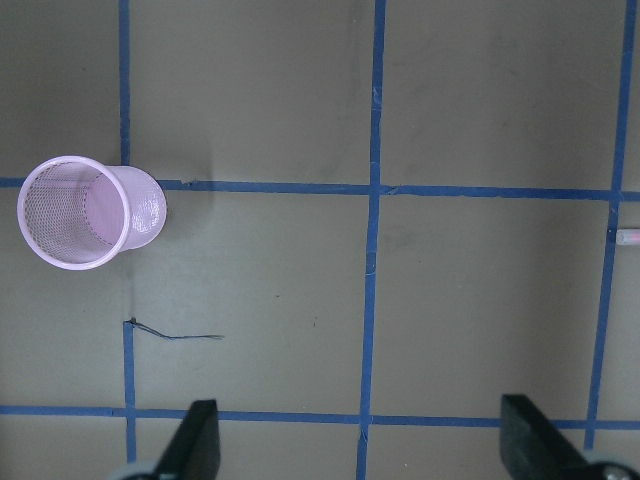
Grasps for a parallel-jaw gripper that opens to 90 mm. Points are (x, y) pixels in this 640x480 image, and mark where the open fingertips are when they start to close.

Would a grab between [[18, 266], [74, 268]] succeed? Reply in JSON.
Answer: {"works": false, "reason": "finger_hits_object"}

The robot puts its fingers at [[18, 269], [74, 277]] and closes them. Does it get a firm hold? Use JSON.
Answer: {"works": false, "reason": "misses"}

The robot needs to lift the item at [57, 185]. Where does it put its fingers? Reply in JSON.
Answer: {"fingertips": [[92, 195], [97, 131]]}

